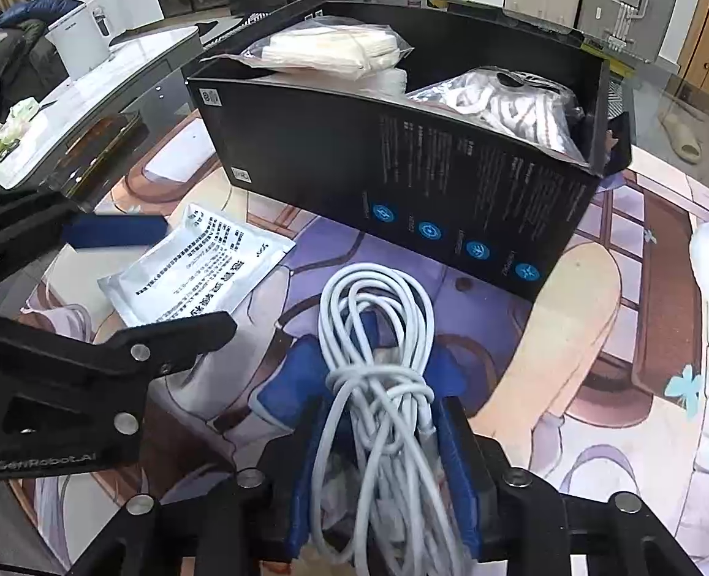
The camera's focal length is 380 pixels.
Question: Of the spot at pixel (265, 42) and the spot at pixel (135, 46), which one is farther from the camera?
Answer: The spot at pixel (135, 46)

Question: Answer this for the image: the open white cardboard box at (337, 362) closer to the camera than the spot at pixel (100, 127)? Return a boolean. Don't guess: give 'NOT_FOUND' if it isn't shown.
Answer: NOT_FOUND

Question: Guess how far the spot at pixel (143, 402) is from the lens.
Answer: ~10.0 centimetres

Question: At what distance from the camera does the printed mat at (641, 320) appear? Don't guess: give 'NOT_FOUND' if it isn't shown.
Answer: ~13.7 centimetres

